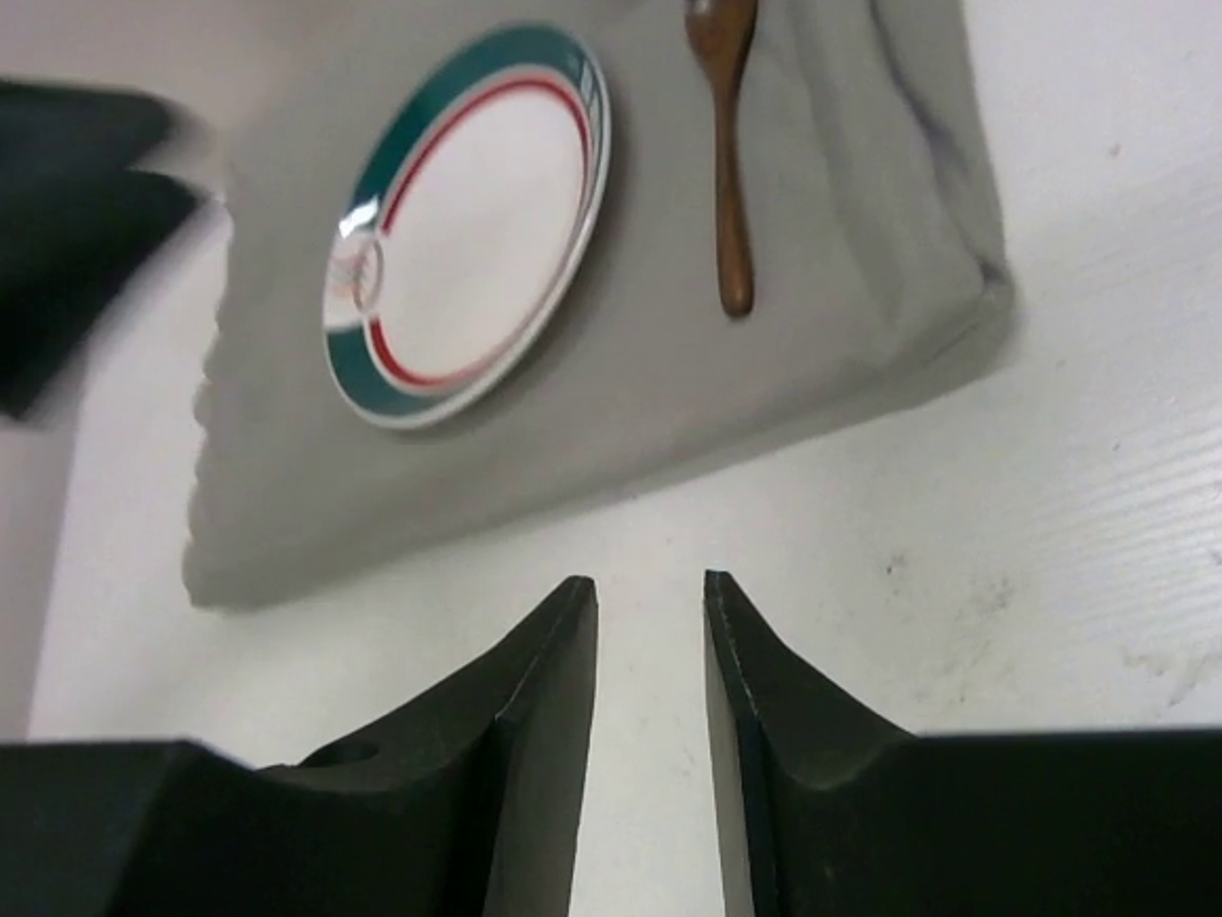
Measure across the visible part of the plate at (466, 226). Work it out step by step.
Real size ≈ 19.5 cm
Edges: (364, 418), (568, 34)
Size in pixels = √((568 - 364)² + (418 - 34)²) = 435 px
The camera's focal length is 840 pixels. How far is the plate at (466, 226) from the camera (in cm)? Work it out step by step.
Depth = focal length · real size / size in pixels = 840 · 19.5 / 435 = 37.7 cm
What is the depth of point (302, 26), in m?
0.545
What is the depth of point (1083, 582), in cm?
21.6
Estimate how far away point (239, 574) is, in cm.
44.4
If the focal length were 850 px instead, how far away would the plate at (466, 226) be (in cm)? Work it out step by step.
Depth = focal length · real size / size in pixels = 850 · 19.5 / 435 = 38.1 cm
